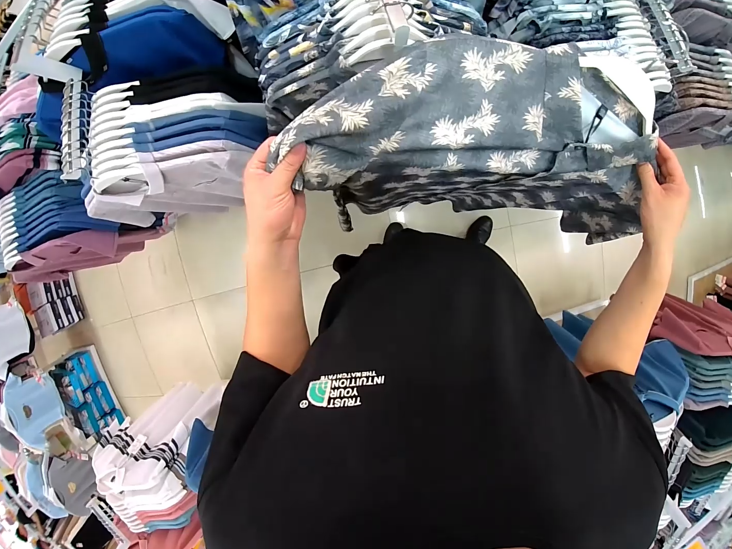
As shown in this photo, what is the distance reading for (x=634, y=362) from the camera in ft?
1.041

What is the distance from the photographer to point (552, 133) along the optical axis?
287mm

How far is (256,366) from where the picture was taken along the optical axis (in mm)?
390

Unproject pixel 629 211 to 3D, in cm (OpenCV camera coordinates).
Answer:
(39.3, -9.9, 34.4)

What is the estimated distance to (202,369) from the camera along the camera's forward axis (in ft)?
5.941

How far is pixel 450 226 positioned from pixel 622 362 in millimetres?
1339

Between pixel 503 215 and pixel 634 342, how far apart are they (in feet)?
4.175

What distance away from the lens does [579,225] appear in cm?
50.9

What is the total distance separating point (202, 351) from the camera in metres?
1.785

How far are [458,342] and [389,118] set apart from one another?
22.1 cm

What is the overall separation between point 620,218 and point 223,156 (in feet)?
2.255

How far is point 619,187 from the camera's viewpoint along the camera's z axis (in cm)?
31.6

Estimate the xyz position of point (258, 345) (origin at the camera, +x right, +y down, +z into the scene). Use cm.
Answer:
(-13.7, 8.9, 38.0)

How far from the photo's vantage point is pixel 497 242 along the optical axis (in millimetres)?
1493

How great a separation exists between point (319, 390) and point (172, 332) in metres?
2.063

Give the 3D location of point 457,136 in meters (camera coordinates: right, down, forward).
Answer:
(0.096, -0.147, 0.303)

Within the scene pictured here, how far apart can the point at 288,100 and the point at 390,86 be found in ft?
0.908

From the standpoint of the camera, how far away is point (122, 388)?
5.684ft
